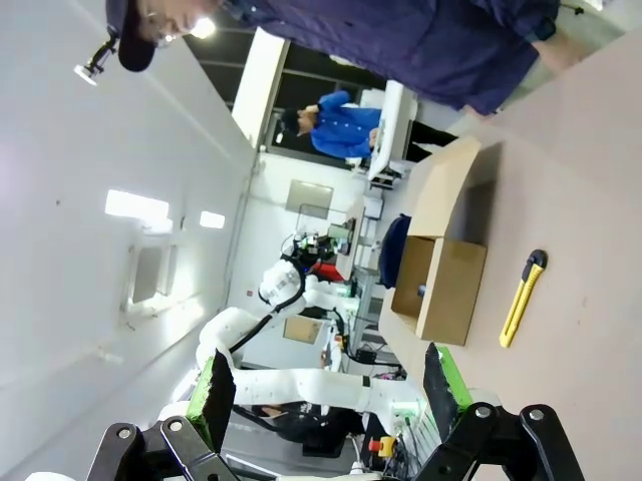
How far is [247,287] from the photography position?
6099 millimetres

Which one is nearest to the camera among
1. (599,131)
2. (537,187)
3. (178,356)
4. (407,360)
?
(599,131)

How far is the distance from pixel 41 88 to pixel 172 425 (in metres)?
2.111

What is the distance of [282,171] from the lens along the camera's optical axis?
6.063 metres

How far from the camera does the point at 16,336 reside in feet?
4.858

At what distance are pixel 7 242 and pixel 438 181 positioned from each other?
1.969 meters

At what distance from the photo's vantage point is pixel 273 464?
3.599m

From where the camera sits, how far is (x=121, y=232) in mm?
2564

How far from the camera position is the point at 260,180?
603.9cm

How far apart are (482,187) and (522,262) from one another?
232 millimetres

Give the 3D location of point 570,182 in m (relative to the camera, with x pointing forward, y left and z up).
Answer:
(0.382, -0.314, 0.083)

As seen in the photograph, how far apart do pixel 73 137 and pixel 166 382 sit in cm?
308.8

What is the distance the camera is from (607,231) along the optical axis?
303mm

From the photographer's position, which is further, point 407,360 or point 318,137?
point 318,137

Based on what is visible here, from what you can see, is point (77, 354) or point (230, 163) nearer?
point (77, 354)

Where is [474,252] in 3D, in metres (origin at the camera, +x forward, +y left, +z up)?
(0.594, -0.265, -0.006)

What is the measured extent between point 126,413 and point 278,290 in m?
2.704

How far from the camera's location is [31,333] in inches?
63.62

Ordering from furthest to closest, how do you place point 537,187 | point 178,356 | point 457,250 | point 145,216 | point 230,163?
point 230,163, point 178,356, point 145,216, point 457,250, point 537,187

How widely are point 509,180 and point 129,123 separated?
102.71 inches

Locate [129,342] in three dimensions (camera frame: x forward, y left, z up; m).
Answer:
(2.896, 1.718, -0.841)

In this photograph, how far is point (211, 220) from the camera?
4695 mm
